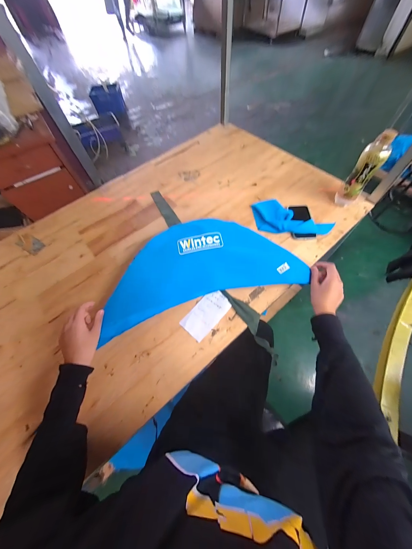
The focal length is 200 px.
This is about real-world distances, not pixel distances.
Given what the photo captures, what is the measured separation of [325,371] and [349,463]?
0.149 metres

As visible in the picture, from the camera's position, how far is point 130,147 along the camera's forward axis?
2378mm

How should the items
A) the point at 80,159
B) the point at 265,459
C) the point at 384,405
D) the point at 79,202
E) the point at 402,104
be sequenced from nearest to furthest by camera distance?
the point at 265,459, the point at 384,405, the point at 79,202, the point at 402,104, the point at 80,159

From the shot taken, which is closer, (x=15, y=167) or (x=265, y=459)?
(x=265, y=459)

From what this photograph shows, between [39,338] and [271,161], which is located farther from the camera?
[271,161]

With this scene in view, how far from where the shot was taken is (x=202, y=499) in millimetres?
222

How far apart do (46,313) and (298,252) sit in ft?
2.523

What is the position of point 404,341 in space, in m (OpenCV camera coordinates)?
(0.589, 0.200, 0.578)

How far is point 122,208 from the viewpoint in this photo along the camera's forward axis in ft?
2.481

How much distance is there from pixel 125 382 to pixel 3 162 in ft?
5.163

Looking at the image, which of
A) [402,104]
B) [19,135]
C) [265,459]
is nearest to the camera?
[265,459]

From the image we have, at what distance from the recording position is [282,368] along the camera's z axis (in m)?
1.240

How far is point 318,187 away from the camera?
0.727m

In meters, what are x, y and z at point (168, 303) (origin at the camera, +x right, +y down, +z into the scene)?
(-0.105, 0.080, 0.543)

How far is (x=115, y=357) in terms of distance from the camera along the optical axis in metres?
0.491

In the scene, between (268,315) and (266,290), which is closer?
(266,290)

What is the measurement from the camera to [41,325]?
21.29 inches

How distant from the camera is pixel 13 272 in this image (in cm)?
64.0

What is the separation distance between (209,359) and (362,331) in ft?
4.513

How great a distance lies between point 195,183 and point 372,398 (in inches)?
31.65

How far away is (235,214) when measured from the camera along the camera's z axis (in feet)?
2.278

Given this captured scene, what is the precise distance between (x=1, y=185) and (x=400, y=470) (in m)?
2.043

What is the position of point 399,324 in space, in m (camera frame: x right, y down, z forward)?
(0.602, 0.158, 0.608)
